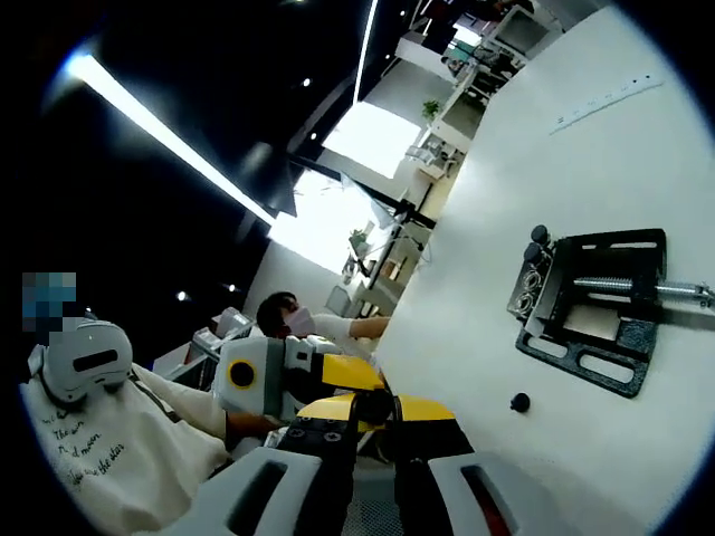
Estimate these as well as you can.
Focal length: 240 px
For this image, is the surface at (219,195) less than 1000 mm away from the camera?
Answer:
no
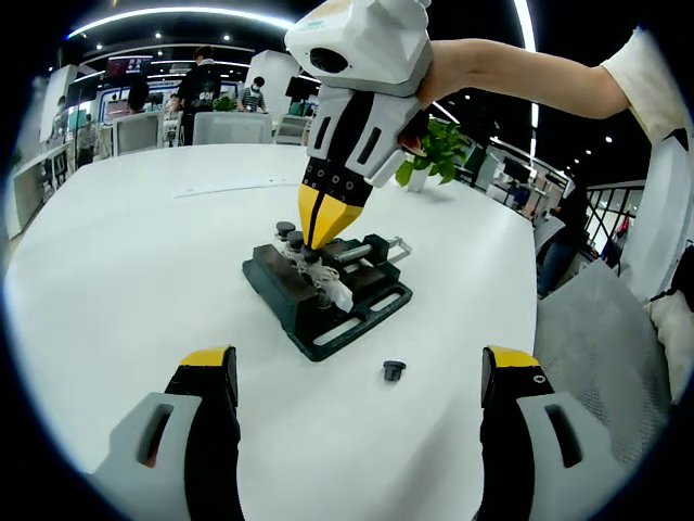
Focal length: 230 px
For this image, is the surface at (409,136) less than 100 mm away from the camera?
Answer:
no
